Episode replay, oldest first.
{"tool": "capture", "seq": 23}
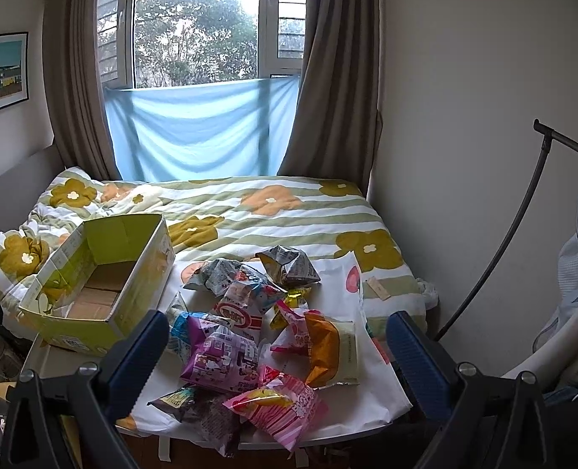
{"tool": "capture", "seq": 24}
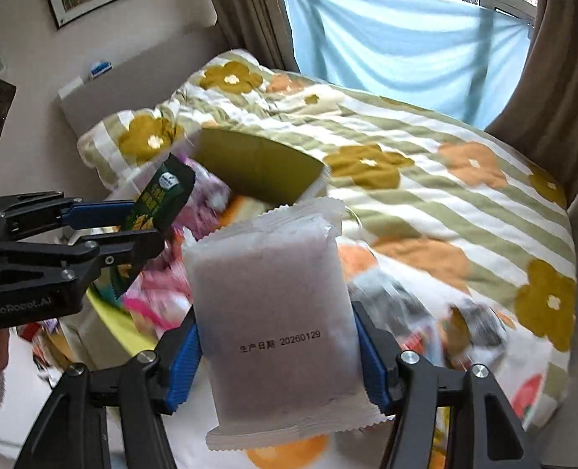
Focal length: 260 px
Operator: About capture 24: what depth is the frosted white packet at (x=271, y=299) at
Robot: Approx. 9.5 centimetres
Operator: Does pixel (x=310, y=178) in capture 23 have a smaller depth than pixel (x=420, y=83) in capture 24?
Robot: Nope
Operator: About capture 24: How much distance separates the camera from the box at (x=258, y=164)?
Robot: Approx. 38.9 centimetres
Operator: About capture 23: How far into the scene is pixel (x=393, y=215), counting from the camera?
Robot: Approx. 120.1 centimetres
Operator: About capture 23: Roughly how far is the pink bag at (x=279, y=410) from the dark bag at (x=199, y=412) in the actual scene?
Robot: Approx. 9.4 centimetres
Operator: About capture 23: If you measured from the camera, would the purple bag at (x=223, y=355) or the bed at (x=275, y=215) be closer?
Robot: The purple bag
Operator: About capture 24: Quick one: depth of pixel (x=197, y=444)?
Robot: Approx. 21.1 centimetres
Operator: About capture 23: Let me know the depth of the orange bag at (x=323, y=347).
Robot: Approx. 32.6 centimetres
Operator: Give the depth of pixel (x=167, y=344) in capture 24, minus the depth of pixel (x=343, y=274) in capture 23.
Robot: -46.9 centimetres
